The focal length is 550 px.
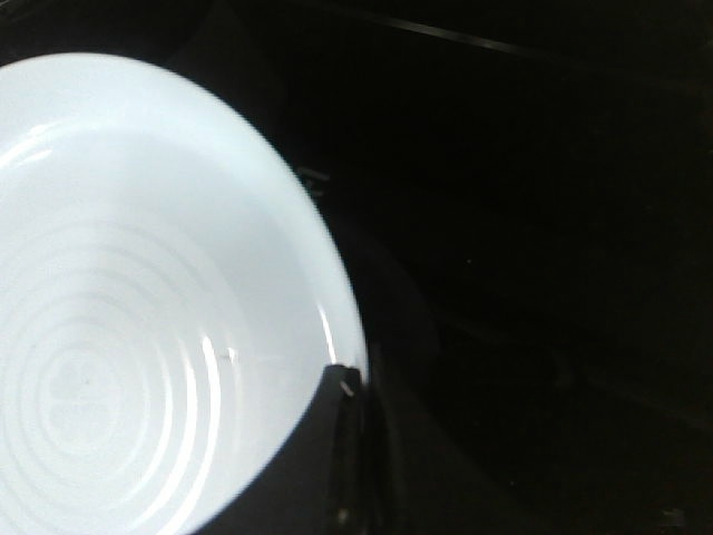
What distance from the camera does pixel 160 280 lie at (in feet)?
0.444

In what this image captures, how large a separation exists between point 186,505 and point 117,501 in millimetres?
18

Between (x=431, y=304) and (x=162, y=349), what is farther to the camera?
(x=431, y=304)

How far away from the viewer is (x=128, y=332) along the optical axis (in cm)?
13.6

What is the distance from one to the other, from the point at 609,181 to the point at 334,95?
0.322ft

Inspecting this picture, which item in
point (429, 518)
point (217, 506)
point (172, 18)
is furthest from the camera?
point (172, 18)

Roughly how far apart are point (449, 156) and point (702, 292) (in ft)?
0.280

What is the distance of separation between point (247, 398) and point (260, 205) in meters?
0.045

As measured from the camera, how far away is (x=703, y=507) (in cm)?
14.9

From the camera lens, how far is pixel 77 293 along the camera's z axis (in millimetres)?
139

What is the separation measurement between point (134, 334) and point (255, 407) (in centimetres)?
3.6

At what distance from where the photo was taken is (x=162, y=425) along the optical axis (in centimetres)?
13.2

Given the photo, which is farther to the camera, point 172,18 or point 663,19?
point 172,18

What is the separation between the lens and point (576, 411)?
0.530 feet

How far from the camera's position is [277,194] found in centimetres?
12.7

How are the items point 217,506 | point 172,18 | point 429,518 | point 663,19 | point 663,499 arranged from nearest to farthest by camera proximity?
point 429,518, point 217,506, point 663,499, point 663,19, point 172,18

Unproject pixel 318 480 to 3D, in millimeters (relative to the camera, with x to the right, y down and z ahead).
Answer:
(-5, 30, 73)

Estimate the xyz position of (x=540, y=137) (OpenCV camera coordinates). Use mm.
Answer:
(61, -38, 180)

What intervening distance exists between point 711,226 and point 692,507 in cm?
7.9

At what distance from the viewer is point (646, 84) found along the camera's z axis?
0.573 feet

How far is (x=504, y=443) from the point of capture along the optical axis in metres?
0.165

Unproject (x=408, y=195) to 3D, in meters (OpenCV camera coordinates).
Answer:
(0.019, -0.020, 0.188)

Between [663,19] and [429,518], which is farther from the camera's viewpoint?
[663,19]
